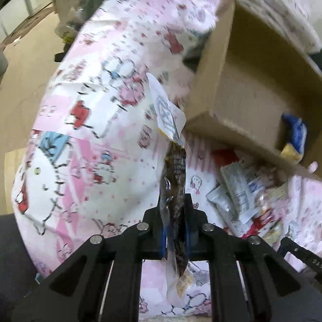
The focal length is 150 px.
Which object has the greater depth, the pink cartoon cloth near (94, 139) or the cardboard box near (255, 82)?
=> The cardboard box
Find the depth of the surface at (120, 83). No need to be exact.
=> 197 mm
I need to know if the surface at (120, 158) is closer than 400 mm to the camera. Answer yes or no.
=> Yes
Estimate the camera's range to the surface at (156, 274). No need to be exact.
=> 158 mm
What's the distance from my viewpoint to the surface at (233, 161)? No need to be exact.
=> 213 mm
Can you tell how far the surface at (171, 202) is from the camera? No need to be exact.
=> 87 mm
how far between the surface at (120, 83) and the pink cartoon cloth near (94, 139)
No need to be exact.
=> 91 mm
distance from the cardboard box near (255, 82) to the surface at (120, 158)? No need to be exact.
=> 263 mm
